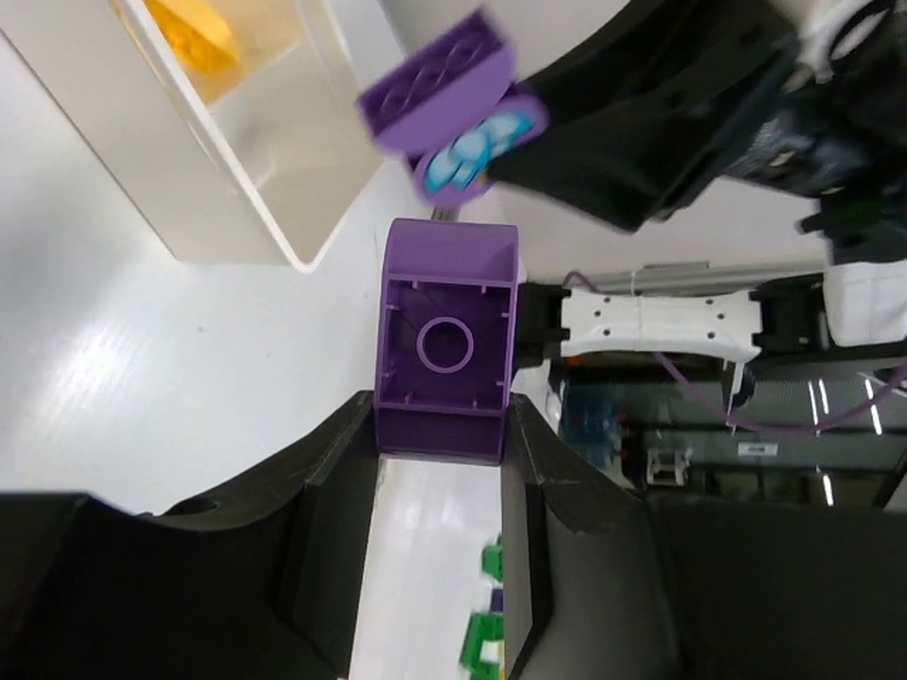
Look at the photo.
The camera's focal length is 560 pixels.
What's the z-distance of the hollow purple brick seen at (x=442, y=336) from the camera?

132 millimetres

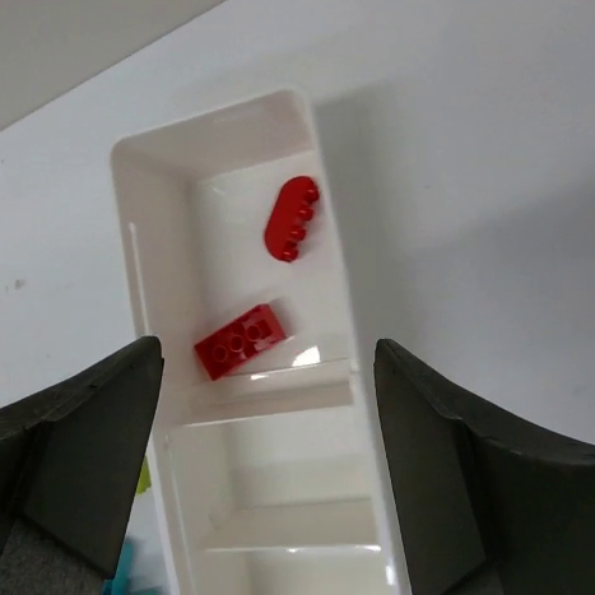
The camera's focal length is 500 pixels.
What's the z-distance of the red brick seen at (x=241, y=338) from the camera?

376 millimetres

